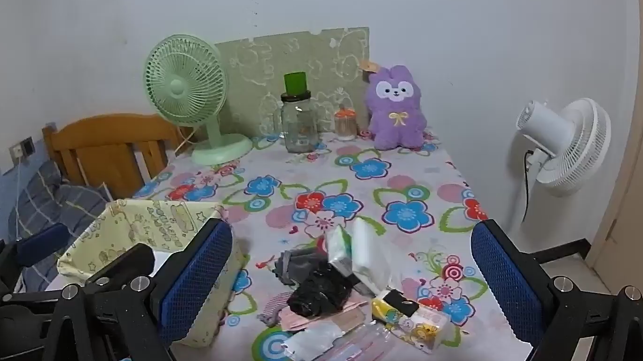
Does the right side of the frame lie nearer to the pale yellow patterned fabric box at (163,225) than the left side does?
no
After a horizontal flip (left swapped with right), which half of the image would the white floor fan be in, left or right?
left
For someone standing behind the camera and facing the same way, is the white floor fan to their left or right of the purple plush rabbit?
right
